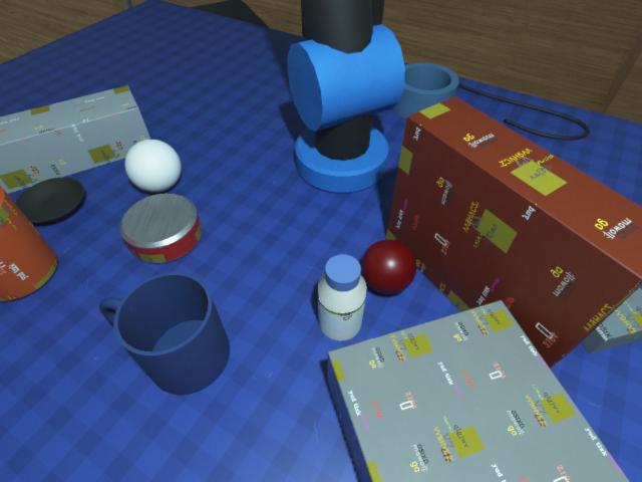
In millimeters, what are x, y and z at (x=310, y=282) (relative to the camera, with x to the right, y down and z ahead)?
(-11, 45, 438)

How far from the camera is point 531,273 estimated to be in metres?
0.311

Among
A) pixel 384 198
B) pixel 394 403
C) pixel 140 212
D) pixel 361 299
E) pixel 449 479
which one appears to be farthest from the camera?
pixel 384 198

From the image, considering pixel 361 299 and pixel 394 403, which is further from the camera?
pixel 361 299

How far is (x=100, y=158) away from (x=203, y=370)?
1.239 feet

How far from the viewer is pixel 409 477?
0.861ft

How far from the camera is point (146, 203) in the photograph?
1.543ft

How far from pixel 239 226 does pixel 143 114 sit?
310 millimetres

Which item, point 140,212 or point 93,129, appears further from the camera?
point 93,129

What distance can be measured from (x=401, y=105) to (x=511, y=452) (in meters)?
0.504

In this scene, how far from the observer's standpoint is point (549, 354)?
0.333 m

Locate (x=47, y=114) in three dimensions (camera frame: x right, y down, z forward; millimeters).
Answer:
(-361, -166, 532)

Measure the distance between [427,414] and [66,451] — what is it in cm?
29.3

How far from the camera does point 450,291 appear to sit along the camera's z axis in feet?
1.353

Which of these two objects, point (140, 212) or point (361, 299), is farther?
point (140, 212)

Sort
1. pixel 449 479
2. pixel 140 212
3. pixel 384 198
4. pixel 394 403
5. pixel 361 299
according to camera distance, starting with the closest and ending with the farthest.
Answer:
pixel 449 479 < pixel 394 403 < pixel 361 299 < pixel 140 212 < pixel 384 198

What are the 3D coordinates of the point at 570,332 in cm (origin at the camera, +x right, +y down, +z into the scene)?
(18.8, 6.9, 30.4)

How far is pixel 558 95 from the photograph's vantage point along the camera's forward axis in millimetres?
1945

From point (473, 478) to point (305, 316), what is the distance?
0.204 m

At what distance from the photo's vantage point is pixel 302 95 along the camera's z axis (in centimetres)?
47.0

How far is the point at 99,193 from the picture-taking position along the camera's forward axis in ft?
1.751

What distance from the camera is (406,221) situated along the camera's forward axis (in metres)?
0.425

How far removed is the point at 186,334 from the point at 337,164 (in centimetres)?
27.2
